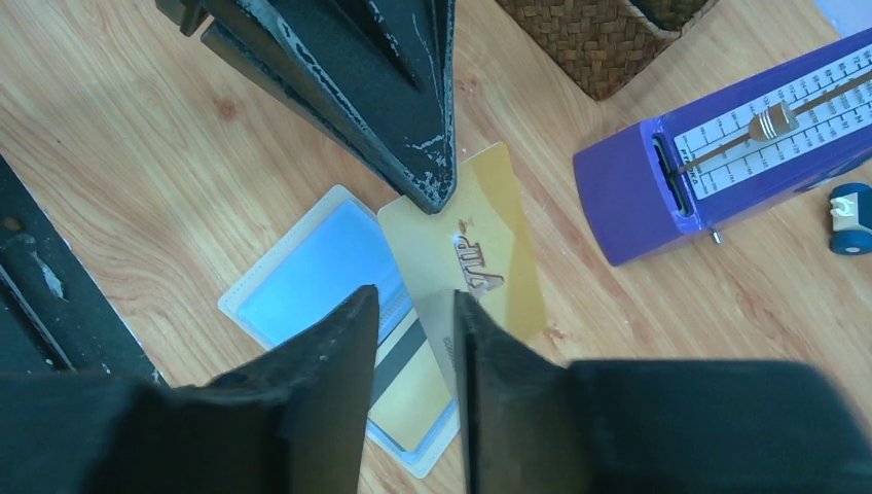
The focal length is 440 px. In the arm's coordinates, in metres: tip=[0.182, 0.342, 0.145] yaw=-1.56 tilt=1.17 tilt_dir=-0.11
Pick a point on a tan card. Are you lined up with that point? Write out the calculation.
Tan card: at (462, 249)
Going straight down, the gripper lands at: (413, 297)
Gap right in the picture ~ 0.014 m
Gap up in the picture ~ 0.016 m
Picture right, in the arm's axes = (cos(yaw), sin(yaw)) = (cos(-1.56), sin(-1.56)) = (0.011, -1.000)
Picture up, in the arm's axes = (-sin(yaw), cos(yaw)) = (1.000, 0.011)
Move = gap right * picture right + gap up * picture up = 0.014 * (0.011, -1.000) + 0.016 * (1.000, 0.011) = (0.016, -0.014) m
Target = tip + move = (0.182, 0.342) + (0.016, -0.014) = (0.198, 0.328) m
Length of the move = sqrt(0.016**2 + (-0.014)**2) = 0.021 m
Lined up (within 0.02 m)? 0.021 >= 0.02, so no
